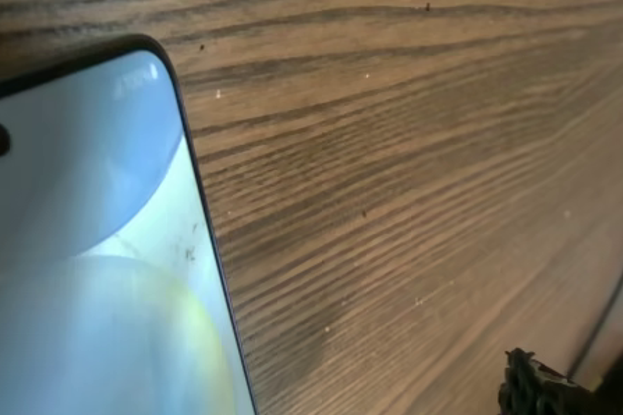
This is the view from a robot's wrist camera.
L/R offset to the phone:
Left 0.044 m.
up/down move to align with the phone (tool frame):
Up 0.015 m.
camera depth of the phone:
0.078 m.
